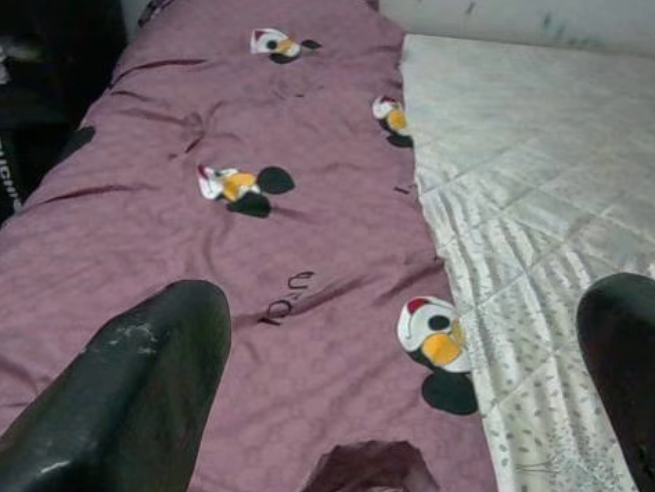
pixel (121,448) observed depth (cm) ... 6.2
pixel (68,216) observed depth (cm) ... 67.0
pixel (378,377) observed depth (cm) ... 48.5
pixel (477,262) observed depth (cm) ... 65.5
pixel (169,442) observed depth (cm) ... 7.6
